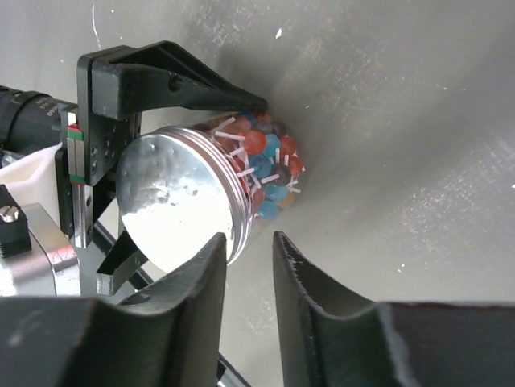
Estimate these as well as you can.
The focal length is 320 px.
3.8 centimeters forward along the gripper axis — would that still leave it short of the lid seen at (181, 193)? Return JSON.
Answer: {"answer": false}
